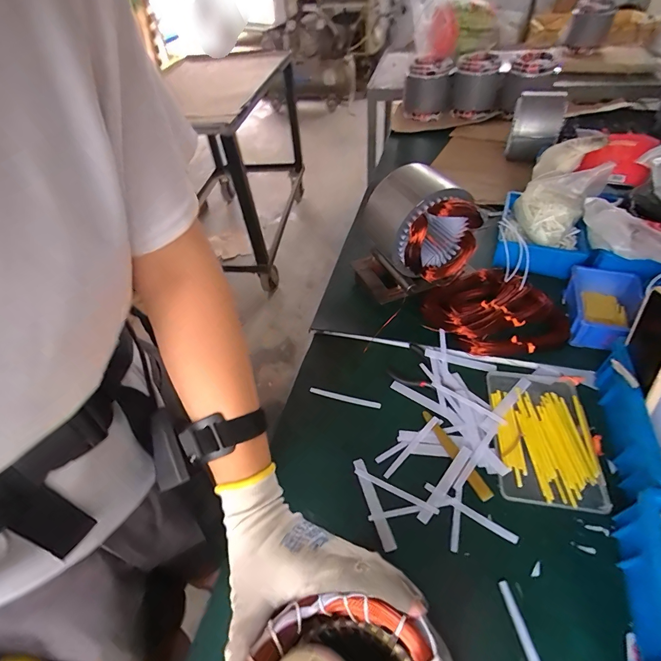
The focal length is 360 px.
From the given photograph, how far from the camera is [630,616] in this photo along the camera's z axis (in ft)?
1.172

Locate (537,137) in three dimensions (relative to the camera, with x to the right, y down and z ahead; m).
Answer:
(0.536, -0.500, 0.937)

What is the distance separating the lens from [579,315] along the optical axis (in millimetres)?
540

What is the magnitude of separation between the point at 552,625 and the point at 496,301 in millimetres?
414

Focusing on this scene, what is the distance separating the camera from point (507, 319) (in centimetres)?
57.4

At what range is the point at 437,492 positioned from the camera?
44.6cm

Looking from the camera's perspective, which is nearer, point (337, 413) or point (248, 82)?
point (337, 413)

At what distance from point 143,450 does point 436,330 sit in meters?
0.435

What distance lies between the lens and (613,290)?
617 mm

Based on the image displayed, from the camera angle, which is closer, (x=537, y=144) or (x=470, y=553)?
(x=470, y=553)

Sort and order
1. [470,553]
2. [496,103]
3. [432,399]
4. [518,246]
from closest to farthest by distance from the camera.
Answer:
[470,553] → [432,399] → [518,246] → [496,103]

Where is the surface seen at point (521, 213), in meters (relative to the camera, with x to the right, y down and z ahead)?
(0.389, -0.237, 0.736)

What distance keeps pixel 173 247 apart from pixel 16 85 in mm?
131

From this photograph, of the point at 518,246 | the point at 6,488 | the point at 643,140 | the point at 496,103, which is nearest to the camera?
the point at 6,488

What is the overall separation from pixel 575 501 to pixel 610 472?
6.7 centimetres

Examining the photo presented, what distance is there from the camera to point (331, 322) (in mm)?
644

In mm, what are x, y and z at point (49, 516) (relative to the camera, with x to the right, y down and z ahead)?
(-203, 135, 261)

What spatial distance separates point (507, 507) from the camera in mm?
431

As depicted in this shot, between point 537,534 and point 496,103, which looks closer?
point 537,534

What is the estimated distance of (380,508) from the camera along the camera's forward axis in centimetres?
43.9

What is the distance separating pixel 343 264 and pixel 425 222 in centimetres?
22.1

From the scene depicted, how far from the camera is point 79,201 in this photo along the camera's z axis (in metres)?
0.192

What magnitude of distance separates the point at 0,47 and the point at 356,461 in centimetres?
47.2
